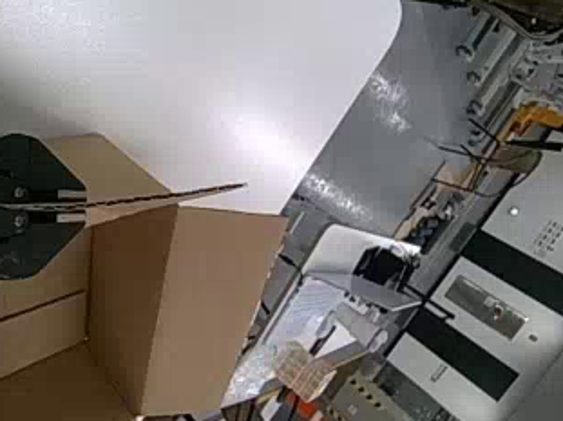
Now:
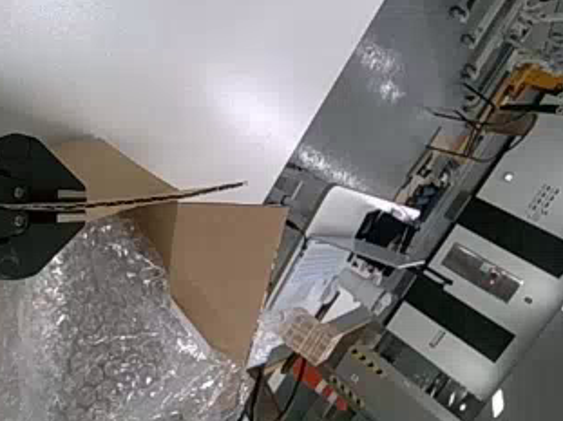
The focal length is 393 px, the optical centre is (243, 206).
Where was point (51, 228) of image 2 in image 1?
on the gripper
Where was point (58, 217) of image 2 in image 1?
on the gripper
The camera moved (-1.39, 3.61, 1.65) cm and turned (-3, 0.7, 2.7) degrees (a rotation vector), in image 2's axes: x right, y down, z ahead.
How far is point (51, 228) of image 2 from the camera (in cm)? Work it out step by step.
Match in image 1: it moves with the camera, so can't triangulate
Depth ≈ 16.0 cm
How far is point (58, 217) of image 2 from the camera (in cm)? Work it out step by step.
Match in image 1: it moves with the camera, so can't triangulate
Depth ≈ 16.7 cm
